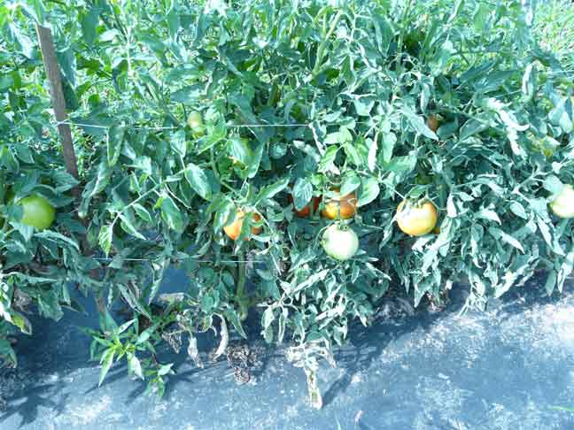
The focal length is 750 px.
Prompt: open gripper how much for the green tomato at column 340, row 242 in m? Tell me briefly.
Response: The green tomato at column 340, row 242: about 0.07 m.

Prompt: Give me the depth of the green tomato at column 340, row 242. Use m. Tell me briefly.
Response: Looks like 1.39 m.

Prompt: What's the ripening tomato at column 416, row 218's width in m? Tell me briefly.
Response: 0.07 m wide.

Prompt: Depth to the ripening tomato at column 416, row 218, please. Use m. Tell me briefly.
Response: The camera is 1.40 m from the ripening tomato at column 416, row 218.

